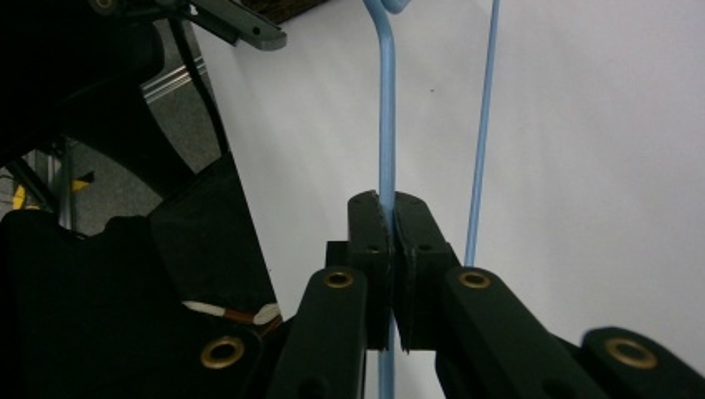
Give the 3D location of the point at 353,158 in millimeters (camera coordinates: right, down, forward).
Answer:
(1, -30, 271)

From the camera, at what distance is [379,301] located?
7.6 cm

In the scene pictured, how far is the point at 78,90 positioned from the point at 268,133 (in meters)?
0.23

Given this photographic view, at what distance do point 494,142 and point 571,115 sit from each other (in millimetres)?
53

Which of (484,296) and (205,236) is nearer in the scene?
(484,296)

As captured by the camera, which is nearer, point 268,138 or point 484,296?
point 484,296

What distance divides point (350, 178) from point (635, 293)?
18.4 centimetres

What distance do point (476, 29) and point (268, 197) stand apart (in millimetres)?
213

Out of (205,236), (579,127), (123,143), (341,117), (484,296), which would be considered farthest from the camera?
(123,143)

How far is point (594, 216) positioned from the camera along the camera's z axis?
21.5 centimetres

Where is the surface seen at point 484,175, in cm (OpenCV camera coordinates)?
(8.9, -1.6, 24.2)

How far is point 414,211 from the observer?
0.09 metres

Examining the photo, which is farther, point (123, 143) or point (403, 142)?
point (123, 143)

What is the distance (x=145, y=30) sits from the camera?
1.207 feet

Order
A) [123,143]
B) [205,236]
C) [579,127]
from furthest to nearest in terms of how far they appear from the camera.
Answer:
1. [123,143]
2. [205,236]
3. [579,127]

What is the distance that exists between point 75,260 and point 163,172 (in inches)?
8.01

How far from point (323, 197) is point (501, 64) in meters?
0.17

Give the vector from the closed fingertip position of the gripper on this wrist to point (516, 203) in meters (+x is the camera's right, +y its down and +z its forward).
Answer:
(0.096, -0.004, 0.117)

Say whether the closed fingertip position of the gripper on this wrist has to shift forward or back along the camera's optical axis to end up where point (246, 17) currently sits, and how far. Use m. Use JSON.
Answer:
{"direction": "forward", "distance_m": 0.038}

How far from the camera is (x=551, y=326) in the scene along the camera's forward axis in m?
0.20

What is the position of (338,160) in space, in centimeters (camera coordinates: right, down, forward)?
(-1.0, -2.9, 27.4)

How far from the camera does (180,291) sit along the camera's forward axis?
1.142 ft

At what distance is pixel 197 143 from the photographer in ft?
3.99

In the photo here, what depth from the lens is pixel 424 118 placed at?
270mm

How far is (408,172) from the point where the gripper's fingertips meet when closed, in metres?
0.15

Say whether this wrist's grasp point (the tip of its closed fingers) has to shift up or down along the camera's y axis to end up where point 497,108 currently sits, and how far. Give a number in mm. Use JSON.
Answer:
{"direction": "up", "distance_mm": 71}

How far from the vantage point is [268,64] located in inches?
13.09
